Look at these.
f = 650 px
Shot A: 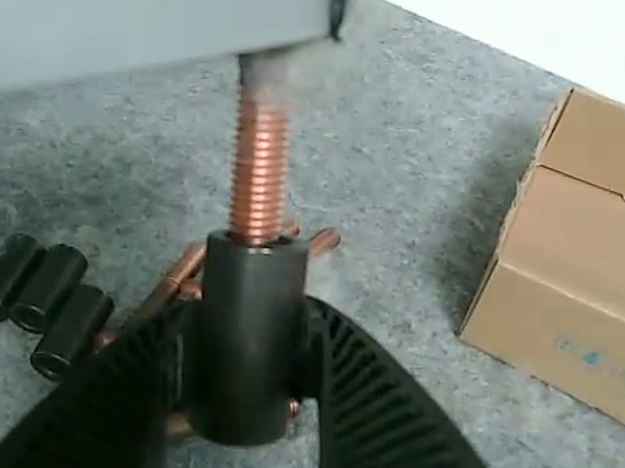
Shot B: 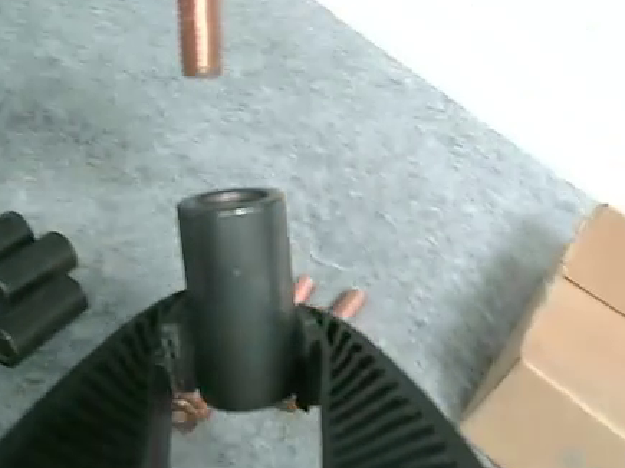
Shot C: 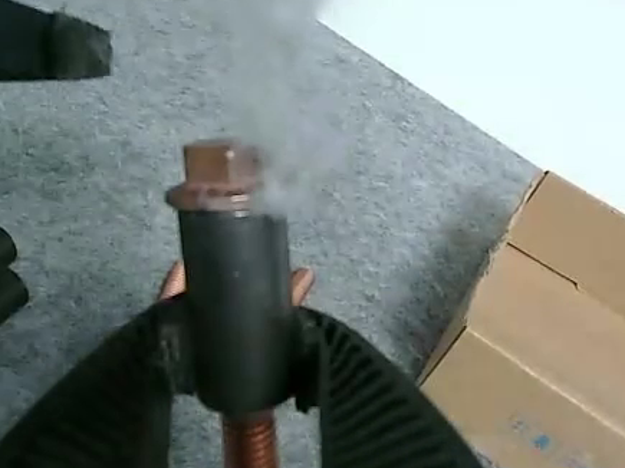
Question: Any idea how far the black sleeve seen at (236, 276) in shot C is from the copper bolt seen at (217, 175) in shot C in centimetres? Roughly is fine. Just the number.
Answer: 2

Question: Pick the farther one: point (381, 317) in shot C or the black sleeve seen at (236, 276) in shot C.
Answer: point (381, 317) in shot C

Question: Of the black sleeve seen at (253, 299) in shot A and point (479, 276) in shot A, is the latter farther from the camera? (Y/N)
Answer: Y

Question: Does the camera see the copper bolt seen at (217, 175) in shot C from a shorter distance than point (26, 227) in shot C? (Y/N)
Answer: Y

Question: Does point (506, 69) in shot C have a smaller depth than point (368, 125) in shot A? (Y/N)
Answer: N

